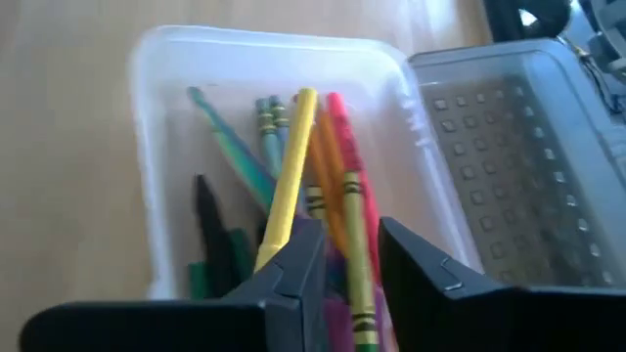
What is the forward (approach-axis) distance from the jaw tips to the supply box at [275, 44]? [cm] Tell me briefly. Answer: About 8.2 cm, forward only.
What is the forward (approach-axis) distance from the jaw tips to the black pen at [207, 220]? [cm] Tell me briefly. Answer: About 2.8 cm, forward only.
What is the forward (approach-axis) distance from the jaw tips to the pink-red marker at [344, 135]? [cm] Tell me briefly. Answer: About 7.4 cm, forward only.
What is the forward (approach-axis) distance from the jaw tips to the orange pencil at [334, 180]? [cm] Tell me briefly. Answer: About 5.5 cm, forward only.
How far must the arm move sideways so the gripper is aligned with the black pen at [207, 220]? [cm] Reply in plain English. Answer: 5.9 cm left to line up with the black pen at [207, 220].
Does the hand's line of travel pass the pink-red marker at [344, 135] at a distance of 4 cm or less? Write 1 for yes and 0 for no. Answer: 1
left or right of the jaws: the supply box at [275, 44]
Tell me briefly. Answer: Left, I think.
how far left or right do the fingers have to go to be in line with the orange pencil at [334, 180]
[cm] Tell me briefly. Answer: 0.3 cm left, approximately.
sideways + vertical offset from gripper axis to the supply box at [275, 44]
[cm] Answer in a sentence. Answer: The alignment correction needed for the supply box at [275, 44] in gripper coordinates is 3.3 cm left and 6.2 cm up.
